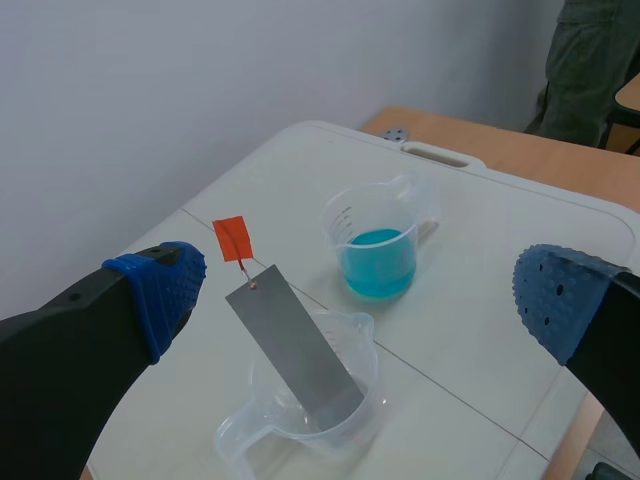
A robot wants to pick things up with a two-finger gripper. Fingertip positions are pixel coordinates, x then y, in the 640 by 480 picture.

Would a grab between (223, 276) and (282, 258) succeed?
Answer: Yes

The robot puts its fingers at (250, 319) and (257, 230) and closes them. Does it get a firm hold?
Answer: Yes

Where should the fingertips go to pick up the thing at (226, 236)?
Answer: [[249, 313], [253, 235]]

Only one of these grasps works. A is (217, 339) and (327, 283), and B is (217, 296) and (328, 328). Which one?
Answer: A

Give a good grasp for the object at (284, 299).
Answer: [[214, 359], [317, 268]]

